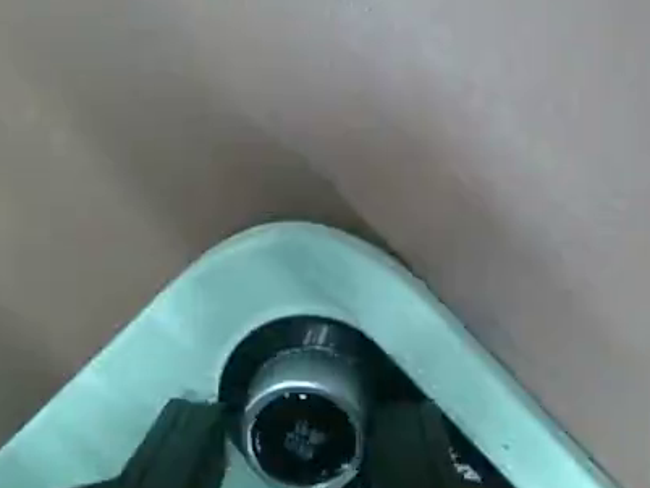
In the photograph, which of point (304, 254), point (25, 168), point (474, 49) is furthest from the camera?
point (25, 168)

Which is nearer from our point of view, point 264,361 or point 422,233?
point 264,361

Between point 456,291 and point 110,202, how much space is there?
12.8 cm

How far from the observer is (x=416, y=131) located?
21.1 centimetres

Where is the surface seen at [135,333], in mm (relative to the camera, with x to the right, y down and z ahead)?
(-53, 25, 175)

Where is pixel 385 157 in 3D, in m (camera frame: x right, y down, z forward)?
(0.021, -0.030, 0.214)

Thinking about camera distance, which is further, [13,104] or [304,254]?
[13,104]

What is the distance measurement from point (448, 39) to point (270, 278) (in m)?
0.10

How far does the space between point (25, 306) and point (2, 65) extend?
3.45 inches

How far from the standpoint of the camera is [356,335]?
0.553 ft

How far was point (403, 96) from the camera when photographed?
8.24 inches

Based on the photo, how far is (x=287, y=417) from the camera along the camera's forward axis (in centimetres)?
15.5

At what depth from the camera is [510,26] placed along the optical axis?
20.2 cm

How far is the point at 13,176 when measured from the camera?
0.23 metres

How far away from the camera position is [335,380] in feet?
0.52

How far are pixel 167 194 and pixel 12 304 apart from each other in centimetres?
7.5

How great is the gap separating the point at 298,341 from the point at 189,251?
0.249ft

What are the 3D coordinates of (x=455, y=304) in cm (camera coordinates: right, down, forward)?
(4.7, 2.2, 22.3)

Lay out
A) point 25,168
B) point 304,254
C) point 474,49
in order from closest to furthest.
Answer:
point 304,254 < point 474,49 < point 25,168

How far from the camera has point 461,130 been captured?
8.28 inches

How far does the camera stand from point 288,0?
20.6cm

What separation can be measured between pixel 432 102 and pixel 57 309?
15.6cm

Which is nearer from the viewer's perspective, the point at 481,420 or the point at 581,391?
the point at 481,420
